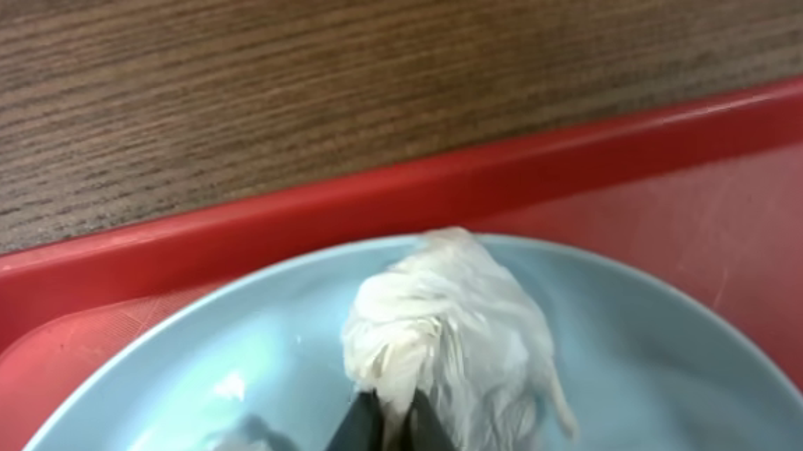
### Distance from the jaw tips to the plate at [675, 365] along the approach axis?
0.008 meters

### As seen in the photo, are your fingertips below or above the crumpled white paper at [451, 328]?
below

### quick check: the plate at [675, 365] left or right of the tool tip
right

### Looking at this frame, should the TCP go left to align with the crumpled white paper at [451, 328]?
no

